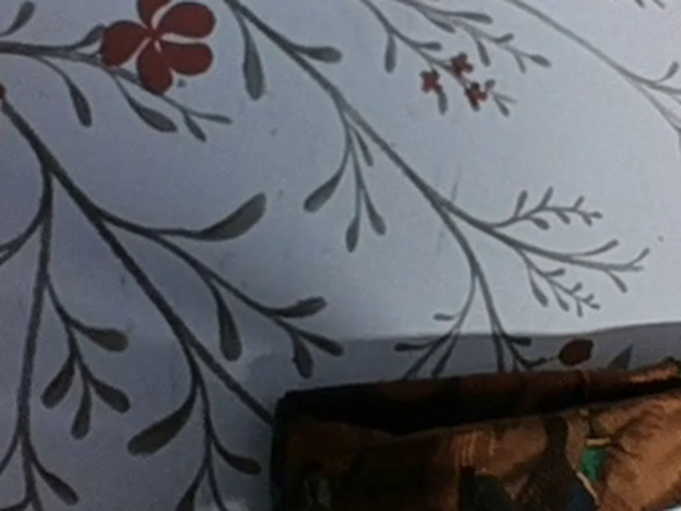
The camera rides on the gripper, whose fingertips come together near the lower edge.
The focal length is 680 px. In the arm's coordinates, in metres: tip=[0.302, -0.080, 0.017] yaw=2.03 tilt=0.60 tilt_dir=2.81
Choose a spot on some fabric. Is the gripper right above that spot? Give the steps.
Fabric: pixel (591, 447)
Spot straight below the gripper: (395, 502)
Gap right in the picture: about 0.036 m
Gap up in the picture: about 0.002 m
Picture right, in the arm's axes = (cos(yaw), sin(yaw)) = (cos(2.03), sin(2.03)) = (-0.443, 0.896)
Picture up, in the arm's axes = (-sin(yaw), cos(yaw)) = (-0.896, -0.443)
Move = gap right * picture right + gap up * picture up = 0.036 * (-0.443, 0.896) + 0.002 * (-0.896, -0.443) = (-0.018, 0.031) m
Goal = tip + move = (0.302, -0.080) + (-0.018, 0.031) = (0.284, -0.049) m
Length of the move = sqrt((-0.018)^2 + 0.031^2) = 0.036 m
Lined up (within 0.02 m)? 0.036 >= 0.02, so no
